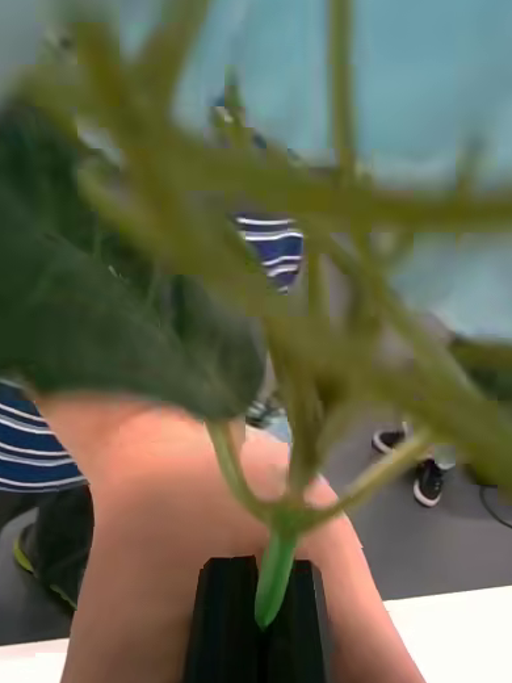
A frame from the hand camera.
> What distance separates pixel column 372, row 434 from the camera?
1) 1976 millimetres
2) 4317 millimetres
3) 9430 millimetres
1) 1976 millimetres
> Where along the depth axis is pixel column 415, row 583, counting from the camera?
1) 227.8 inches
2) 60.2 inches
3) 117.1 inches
2) 60.2 inches
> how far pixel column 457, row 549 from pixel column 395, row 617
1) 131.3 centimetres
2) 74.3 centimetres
1) 131.3 centimetres
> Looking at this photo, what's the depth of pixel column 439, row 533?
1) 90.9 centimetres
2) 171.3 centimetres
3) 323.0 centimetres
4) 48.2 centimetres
2) 171.3 centimetres
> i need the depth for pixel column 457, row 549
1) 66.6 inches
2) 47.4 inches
1) 66.6 inches
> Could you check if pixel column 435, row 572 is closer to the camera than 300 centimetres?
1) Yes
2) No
1) Yes
